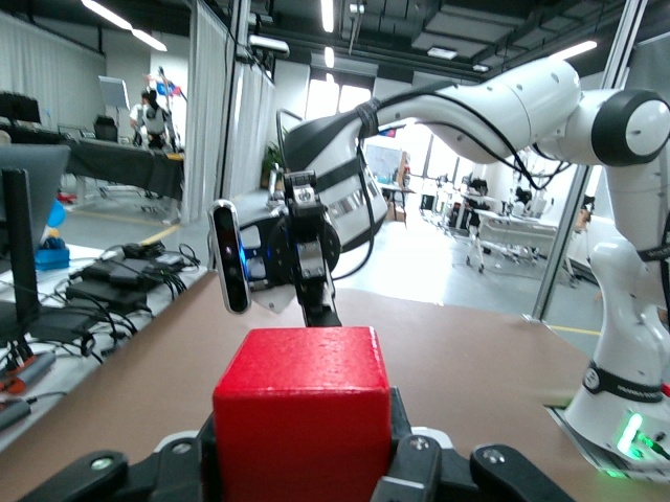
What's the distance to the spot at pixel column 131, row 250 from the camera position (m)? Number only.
1.34
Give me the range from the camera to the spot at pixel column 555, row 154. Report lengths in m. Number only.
0.68
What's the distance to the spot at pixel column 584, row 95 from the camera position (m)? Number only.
0.62
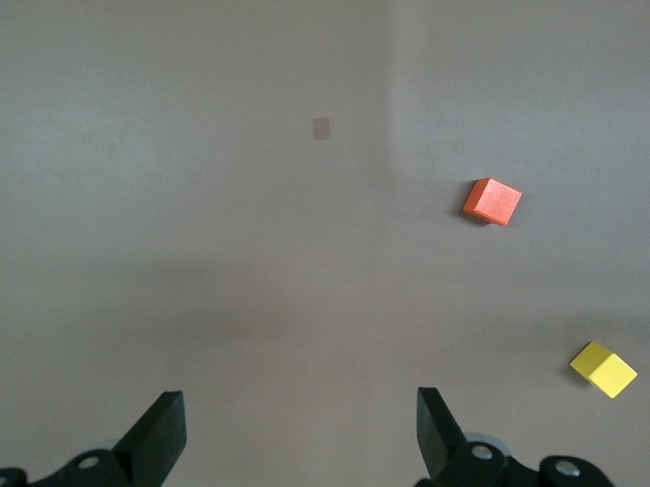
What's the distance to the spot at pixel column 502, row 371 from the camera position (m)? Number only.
0.60
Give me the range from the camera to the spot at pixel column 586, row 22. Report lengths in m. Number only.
0.54
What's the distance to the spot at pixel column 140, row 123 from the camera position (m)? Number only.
0.56
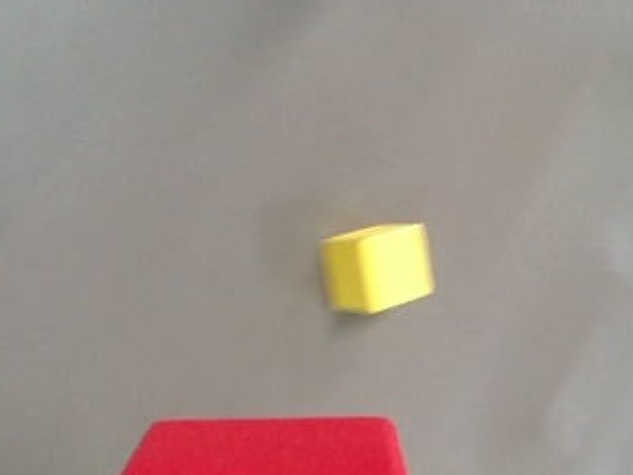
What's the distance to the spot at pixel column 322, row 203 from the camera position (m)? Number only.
0.56
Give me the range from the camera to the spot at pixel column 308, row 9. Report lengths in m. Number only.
0.56
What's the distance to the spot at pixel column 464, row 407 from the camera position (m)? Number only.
0.63
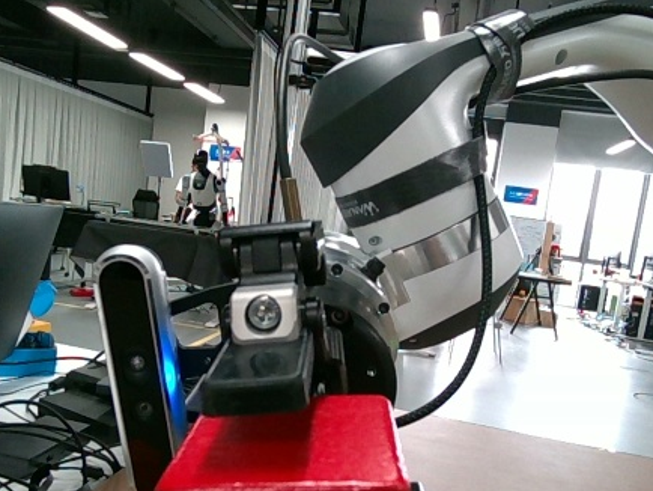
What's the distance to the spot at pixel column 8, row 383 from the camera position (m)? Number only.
1.20
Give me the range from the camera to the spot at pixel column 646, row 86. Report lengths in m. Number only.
0.39
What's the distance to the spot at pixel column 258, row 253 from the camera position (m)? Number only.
0.14
